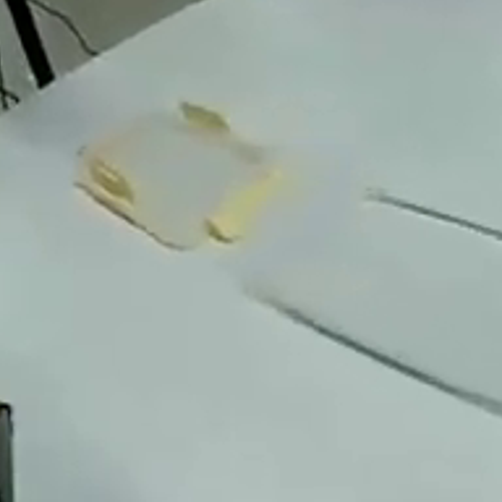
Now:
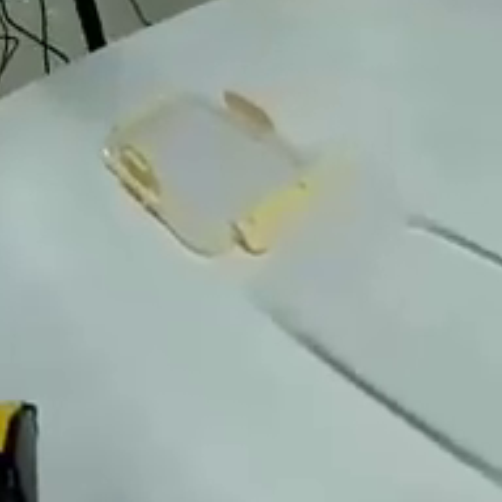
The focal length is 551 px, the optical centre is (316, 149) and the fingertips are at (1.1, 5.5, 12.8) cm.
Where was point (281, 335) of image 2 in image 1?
[263, 310]
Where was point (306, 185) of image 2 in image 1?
[269, 177]
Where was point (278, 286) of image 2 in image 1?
[254, 267]
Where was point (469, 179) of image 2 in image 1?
[418, 154]
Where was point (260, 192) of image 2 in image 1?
[226, 188]
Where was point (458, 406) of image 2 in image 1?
[434, 346]
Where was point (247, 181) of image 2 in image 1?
[213, 181]
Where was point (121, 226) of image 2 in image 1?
[98, 236]
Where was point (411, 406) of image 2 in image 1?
[393, 353]
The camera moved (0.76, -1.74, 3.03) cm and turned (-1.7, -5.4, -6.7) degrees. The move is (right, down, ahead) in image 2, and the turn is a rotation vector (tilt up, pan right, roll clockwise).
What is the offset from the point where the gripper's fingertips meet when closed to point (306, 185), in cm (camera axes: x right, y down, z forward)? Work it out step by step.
Same point in image 1: (269, 177)
Lens distortion: small
With the camera's turn undone = (269, 177) rotated by (1.7, 5.4, 6.7) degrees = (319, 158)
Parallax in y = 158 - 185 = -27 px
Pixels from centre = 158 - 149 = 9 px
Depth = (focal length * move down - pixels from centre * move ahead) / parallax = (551 * (-1.74) - 9 * 3.03) / (-27) = (-958.74 - 27.27) / (-27) = -986.01 / (-27) = 36.5 cm
Right of the camera = (x - centre x) * depth / focal length = (306 - 316) * 36.5 / 551 = -0.7 cm
Down from the camera = (y - centre y) * depth / focal length = (185 - 149) * 36.5 / 551 = 2.4 cm
From the fingertips = (right, down, depth) - fingertips = (-0.7, 2.4, 36.5) - (1.1, 5.5, 12.8) = (-1.8, -3.1, 23.7) cm
Would the fingertips close on that exact spot? no
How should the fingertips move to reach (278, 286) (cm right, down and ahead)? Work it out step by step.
Same point in image 1: (254, 267)
Lens distortion: small
With the camera's turn undone = (254, 267) rotated by (1.7, 5.4, 6.7) degrees = (294, 244)
Parallax in y = 244 - 286 = -42 px
Pixels from centre = 244 - 149 = 95 px
Depth = (focal length * move down - pixels from centre * move ahead) / parallax = (551 * (-1.74) - 95 * 3.03) / (-42) = (-958.74 - 287.85) / (-42) = -1246.59 / (-42) = 29.7 cm
Right of the camera ≈ -2.1 cm
Down from the camera ≈ 7.6 cm
From the fingertips = (right, down, depth) - fingertips = (-2.1, 7.6, 29.7) - (1.1, 5.5, 12.8) = (-3.2, 2.1, 16.9) cm
Would the fingertips close on that exact spot? no
